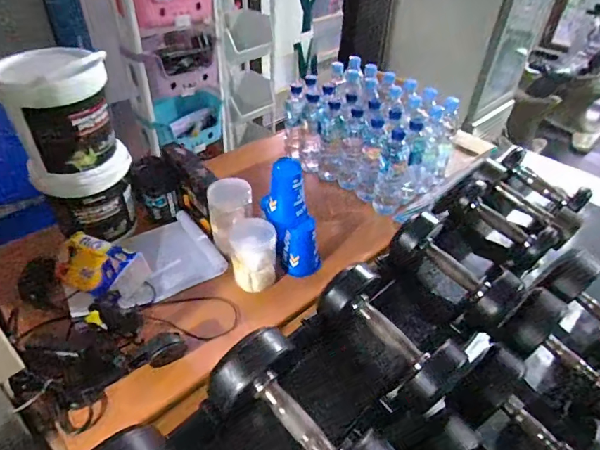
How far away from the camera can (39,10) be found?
1.42 m

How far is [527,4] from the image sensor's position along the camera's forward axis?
239.8cm

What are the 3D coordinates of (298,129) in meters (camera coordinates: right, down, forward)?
(-0.005, -0.255, 1.136)

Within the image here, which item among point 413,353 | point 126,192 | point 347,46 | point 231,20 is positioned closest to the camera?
point 413,353

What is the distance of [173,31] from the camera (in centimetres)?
159.3

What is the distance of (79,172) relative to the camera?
827 mm

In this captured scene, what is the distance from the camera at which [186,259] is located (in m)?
0.92

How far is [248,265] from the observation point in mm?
848

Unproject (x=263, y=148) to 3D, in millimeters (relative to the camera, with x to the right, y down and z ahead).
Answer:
(-167, -350, 1938)

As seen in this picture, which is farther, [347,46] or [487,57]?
[347,46]

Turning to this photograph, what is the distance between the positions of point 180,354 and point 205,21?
1.40m

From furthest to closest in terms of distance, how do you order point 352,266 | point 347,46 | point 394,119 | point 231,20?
point 347,46 → point 231,20 → point 394,119 → point 352,266

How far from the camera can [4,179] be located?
1507 mm

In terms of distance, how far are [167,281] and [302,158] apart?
51.2 centimetres

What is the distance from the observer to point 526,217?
98.8 centimetres

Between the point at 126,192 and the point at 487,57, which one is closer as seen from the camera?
the point at 126,192

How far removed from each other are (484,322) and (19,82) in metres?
0.91

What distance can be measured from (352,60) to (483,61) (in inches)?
45.70

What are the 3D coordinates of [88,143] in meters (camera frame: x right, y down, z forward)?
(-0.406, -0.156, 0.815)

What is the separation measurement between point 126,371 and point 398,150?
72.1 centimetres

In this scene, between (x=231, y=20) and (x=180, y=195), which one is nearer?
(x=180, y=195)

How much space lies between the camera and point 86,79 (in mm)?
767

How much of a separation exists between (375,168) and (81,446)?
2.598 feet
